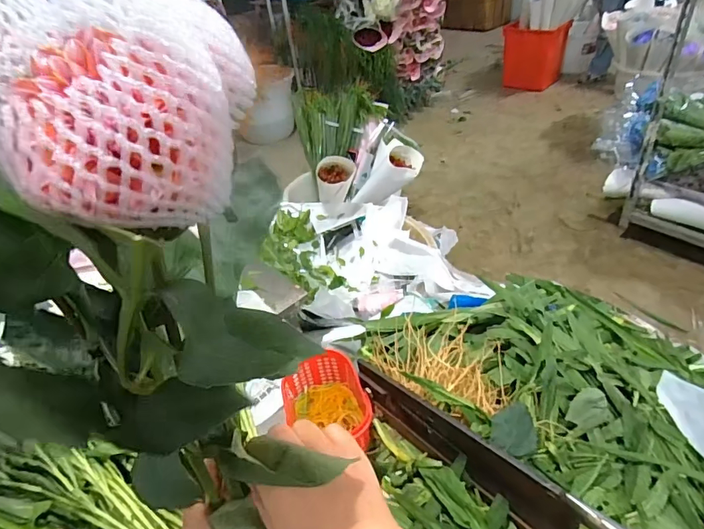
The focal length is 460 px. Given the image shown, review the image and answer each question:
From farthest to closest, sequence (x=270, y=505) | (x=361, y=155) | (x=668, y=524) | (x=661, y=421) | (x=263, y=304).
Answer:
(x=361, y=155) → (x=263, y=304) → (x=661, y=421) → (x=668, y=524) → (x=270, y=505)

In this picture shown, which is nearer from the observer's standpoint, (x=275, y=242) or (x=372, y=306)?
(x=372, y=306)

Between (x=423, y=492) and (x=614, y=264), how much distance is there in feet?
5.781

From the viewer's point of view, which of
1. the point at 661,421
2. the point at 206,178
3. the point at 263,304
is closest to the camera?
the point at 206,178

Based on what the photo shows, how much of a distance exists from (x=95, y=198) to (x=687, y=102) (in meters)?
2.448

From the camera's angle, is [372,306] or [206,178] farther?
[372,306]

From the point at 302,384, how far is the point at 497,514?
38.5 centimetres

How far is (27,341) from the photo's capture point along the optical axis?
0.293 meters

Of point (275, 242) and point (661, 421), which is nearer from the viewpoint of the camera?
point (661, 421)

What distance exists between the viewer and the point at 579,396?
77.3cm

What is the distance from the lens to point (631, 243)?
2029 mm

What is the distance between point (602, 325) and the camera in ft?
3.132

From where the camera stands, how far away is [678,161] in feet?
6.091

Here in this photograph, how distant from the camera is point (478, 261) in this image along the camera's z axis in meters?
2.166

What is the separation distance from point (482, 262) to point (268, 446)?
1968 millimetres

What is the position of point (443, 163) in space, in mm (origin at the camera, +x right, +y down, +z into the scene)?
(570, -632, 2872)

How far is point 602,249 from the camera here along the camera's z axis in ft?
6.877

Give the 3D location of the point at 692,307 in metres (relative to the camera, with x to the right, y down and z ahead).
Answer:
(1.289, 0.162, 1.742)

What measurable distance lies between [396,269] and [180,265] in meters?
1.279

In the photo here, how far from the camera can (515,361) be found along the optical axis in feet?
2.618

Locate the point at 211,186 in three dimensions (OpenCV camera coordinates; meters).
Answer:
(-0.056, -0.031, 0.183)

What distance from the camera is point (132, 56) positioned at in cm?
15.4

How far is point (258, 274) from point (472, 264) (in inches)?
50.75
